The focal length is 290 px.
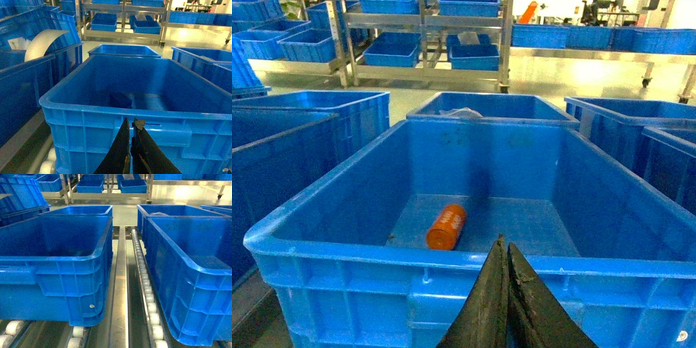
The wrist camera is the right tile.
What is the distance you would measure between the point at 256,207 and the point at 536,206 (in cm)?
46.2

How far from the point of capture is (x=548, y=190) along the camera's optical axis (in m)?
0.594

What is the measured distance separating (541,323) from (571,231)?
0.451 m

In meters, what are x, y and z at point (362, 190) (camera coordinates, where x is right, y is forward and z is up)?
(-0.126, 0.341, -0.014)

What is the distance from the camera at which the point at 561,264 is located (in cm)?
16.8

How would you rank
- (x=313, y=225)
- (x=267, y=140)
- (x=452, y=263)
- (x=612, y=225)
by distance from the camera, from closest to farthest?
(x=452, y=263)
(x=313, y=225)
(x=612, y=225)
(x=267, y=140)

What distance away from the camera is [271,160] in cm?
40.7

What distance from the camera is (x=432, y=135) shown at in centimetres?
56.3

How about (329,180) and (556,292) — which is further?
(329,180)

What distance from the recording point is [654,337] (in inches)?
7.64

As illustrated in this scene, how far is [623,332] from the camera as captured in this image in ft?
0.628

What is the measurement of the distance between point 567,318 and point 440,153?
0.522 meters

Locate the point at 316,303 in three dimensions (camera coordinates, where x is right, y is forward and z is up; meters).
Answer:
(-0.100, 0.189, -0.082)

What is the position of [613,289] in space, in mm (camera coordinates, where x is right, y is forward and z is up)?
(87, 176, -67)

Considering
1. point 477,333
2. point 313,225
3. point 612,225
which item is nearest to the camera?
point 477,333

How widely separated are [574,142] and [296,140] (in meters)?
0.456

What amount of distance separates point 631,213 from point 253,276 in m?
0.441

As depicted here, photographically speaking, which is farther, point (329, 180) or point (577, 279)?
point (329, 180)

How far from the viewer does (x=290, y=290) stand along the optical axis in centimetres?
18.9

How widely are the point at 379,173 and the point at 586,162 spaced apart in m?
0.300

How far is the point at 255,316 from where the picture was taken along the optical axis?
12.05 inches

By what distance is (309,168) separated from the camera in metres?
0.509

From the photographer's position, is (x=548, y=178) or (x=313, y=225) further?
(x=548, y=178)
